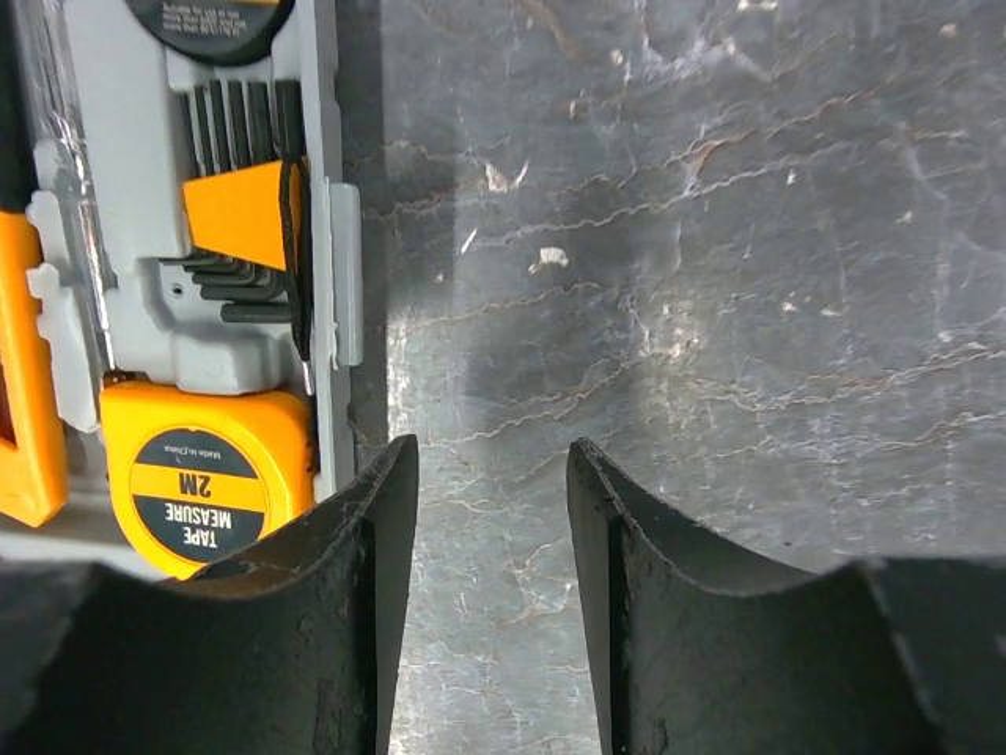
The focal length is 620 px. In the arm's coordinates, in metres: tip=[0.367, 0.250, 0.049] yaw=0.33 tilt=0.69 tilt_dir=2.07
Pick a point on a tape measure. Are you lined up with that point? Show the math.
Tape measure: at (200, 491)
Where the gripper would land if lowered vertically: (506, 416)
Gap right in the picture ≈ -0.082 m
Gap up in the picture ≈ -0.017 m
Picture right, in the arm's axes = (cos(yaw), sin(yaw)) = (cos(0.33), sin(0.33)) = (0.946, 0.324)
Picture up, in the arm's axes = (-sin(yaw), cos(yaw)) = (-0.324, 0.946)
Move = gap right · picture right + gap up · picture up = -0.082 · (0.946, 0.324) + (-0.017) · (-0.324, 0.946) = (-0.072, -0.043) m
New position = tip + move = (0.367, 0.250) + (-0.072, -0.043) = (0.295, 0.207) m
Length of the move = √((-0.072)² + (-0.043)²) = 0.084 m
Lined up (within 0.02 m)? 0.084 ≥ 0.02, so no
